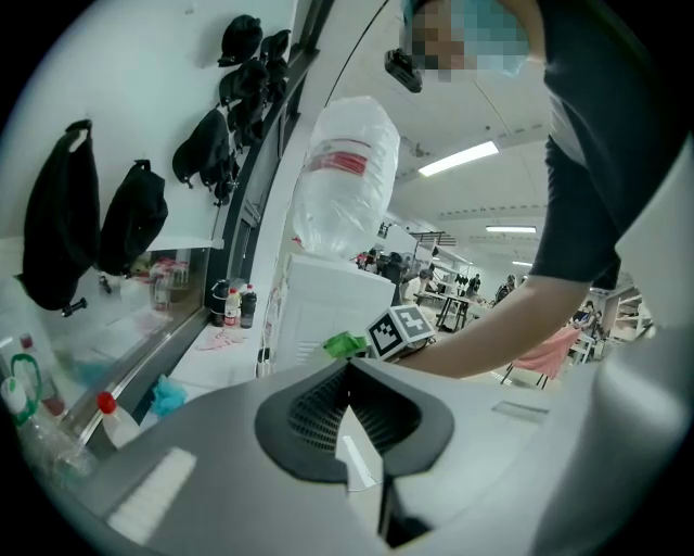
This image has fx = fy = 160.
1. How far away does the spot at <278, 352> sit from the point where this was shot? Tell me briefly.
Approximately 32.9cm.
2. Looking at this photo, what's the depth of the spot at <242, 191>? Tell me briefly.
Close to 75.9cm.
3. Report the depth value at the spot at <383, 147>. Tell me briefly.
About 37.4cm from the camera.
4. What's the range from the camera to the spot at <332, 331>? Tell me briefly.
Looks like 37.3cm.
5. Work out how far the spot at <287, 179> is from the camera's viewpoint. Answer in a sentence.
It's 169.1cm away.
